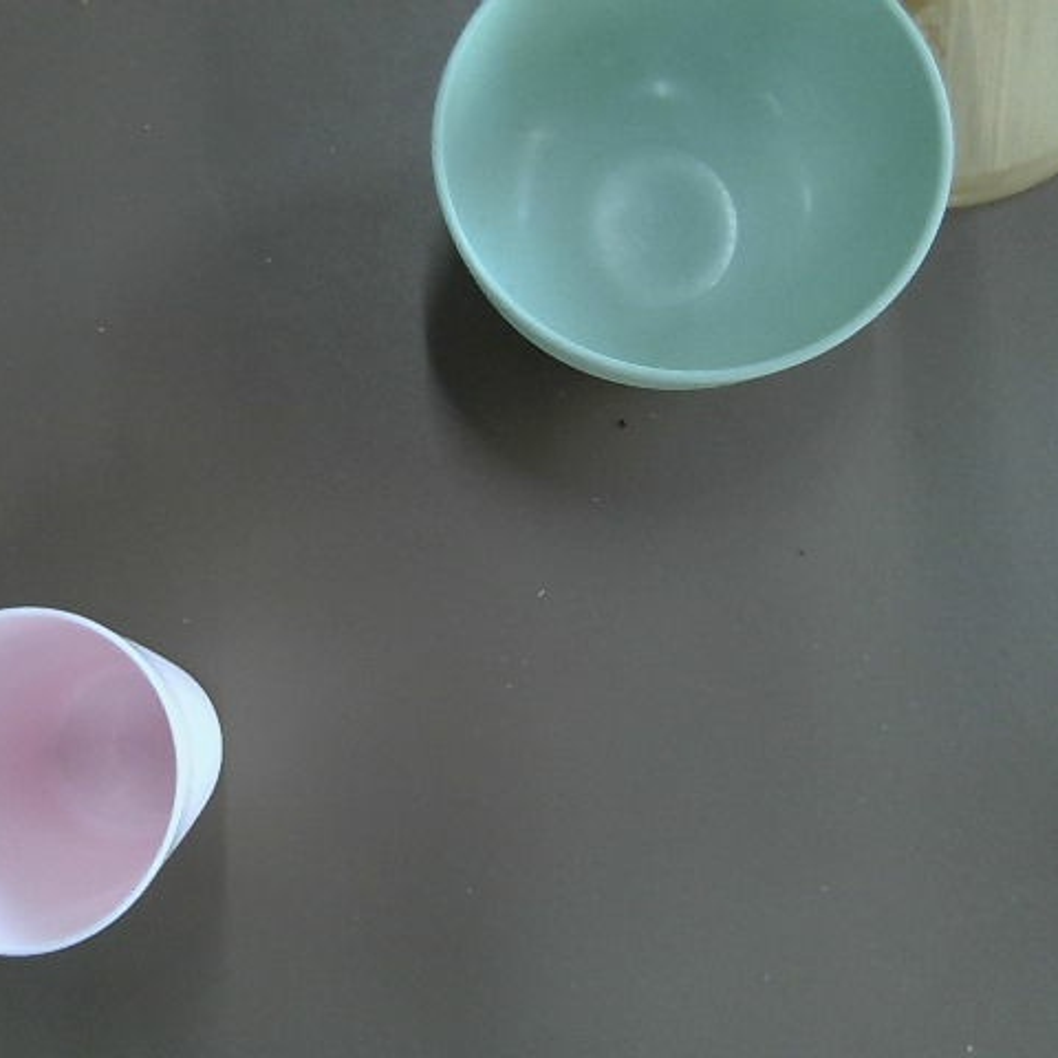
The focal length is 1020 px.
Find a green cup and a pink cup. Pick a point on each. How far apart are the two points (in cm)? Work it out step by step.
Green cup: pixel (693, 188), depth ~ 31.3 cm
Pink cup: pixel (40, 759), depth ~ 30.9 cm
Offset across the image ~ 26.5 cm
Depth offset = 31.3 - 30.9 = 0.4 cm
Total distance = sqrt(offset across the image**2 + depth offset**2) = sqrt(26.5**2 + 0.4**2) = 26.5 cm
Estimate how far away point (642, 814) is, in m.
0.299
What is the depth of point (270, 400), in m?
0.325
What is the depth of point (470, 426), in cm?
31.9
